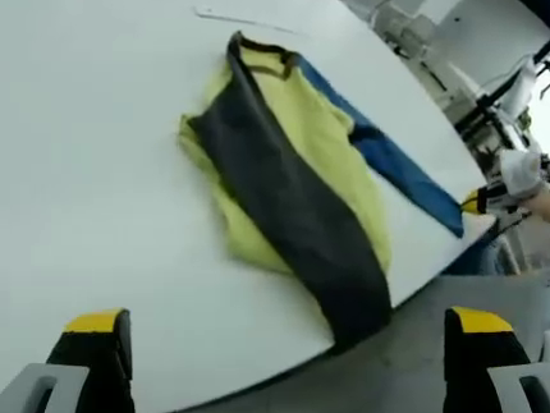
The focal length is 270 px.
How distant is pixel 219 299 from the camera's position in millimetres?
213

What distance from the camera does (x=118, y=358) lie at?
6.9 centimetres

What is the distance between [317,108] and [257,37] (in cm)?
22.3

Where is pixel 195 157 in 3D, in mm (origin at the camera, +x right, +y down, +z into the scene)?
(-81, -49, 264)

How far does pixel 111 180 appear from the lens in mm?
218

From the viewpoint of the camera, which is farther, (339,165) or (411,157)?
(411,157)

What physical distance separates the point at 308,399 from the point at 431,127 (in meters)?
0.67

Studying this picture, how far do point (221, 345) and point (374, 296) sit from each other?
0.16 meters

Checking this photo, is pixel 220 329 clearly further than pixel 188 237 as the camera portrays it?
No

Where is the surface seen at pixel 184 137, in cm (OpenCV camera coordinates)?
(-9.3, -7.0, 26.2)

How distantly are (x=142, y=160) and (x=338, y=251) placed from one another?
20.9cm

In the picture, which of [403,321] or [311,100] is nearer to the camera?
[403,321]

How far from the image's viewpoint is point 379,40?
84.9cm

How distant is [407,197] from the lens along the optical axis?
39.1 cm

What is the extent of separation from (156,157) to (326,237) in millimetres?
184

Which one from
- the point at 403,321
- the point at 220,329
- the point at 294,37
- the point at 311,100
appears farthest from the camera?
the point at 294,37

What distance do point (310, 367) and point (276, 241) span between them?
13.4cm

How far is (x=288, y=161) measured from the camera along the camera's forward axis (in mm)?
287

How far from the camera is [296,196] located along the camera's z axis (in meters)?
0.26

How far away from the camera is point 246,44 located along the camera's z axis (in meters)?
0.39

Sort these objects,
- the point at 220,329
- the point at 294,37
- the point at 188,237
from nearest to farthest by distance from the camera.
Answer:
the point at 220,329
the point at 188,237
the point at 294,37

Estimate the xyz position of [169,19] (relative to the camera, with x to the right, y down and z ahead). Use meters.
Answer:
(-0.194, -0.332, 0.376)

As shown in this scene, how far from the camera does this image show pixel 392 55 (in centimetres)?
80.1
